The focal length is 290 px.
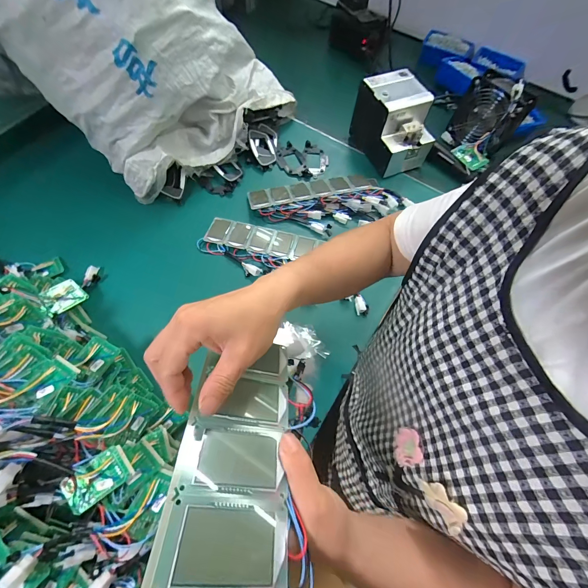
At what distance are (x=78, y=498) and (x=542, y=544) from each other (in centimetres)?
48.6

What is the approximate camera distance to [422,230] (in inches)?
11.50

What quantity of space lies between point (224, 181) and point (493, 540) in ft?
2.475

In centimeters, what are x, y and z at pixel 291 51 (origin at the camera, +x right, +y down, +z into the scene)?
(-0.8, -94.4, 113.9)

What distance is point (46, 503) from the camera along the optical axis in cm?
37.2

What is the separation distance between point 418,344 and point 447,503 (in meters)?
0.129

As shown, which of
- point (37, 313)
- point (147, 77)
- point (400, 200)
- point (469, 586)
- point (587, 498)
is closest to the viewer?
point (587, 498)

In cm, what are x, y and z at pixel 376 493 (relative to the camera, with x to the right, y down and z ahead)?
(11.1, 26.9, 38.1)

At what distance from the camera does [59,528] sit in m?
0.376

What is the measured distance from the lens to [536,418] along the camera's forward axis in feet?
0.589

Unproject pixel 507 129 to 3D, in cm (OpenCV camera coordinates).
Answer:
(54.8, -41.9, 73.8)

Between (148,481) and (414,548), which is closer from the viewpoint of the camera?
(414,548)

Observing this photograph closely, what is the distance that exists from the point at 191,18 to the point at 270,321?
641 mm

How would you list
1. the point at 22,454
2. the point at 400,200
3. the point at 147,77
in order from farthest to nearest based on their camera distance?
the point at 400,200 → the point at 147,77 → the point at 22,454

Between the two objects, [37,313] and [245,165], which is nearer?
[37,313]

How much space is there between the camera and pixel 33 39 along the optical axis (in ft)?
1.645

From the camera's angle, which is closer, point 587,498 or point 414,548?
point 587,498

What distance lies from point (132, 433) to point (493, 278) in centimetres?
50.4

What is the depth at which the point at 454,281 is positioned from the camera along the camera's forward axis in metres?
0.263

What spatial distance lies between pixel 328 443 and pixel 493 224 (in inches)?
22.02

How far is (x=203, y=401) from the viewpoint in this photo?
0.208m

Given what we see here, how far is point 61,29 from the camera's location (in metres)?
0.492

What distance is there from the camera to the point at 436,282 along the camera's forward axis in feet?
0.941
